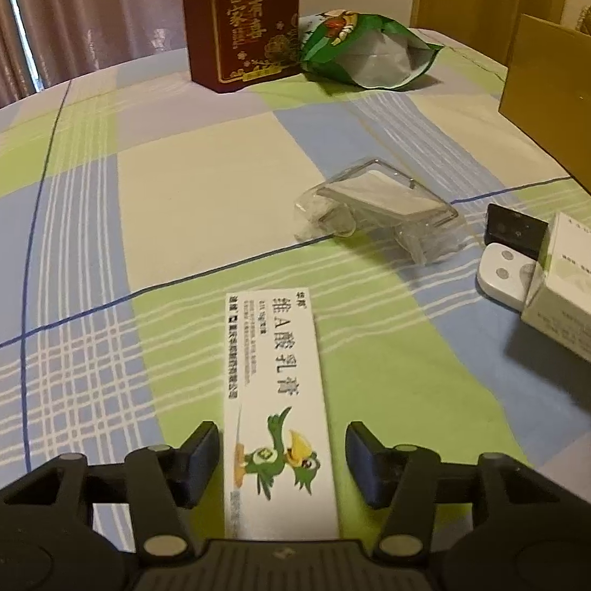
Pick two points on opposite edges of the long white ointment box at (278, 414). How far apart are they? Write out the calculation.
Real size ≈ 3.6 cm
Edges: (223, 418), (326, 412)
Apparent size = sqrt((326 - 223)^2 + (418 - 412)^2) = 103 px
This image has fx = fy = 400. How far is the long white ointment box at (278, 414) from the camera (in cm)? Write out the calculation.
Depth = focal length * real size / apparent size = 400 * 3.6 / 103 = 14.0 cm
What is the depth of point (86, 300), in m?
0.204
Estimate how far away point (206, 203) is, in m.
0.246
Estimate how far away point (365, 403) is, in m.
0.169
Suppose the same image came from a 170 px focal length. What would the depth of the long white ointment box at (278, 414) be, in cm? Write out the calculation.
Depth = focal length * real size / apparent size = 170 * 3.6 / 103 = 5.9 cm
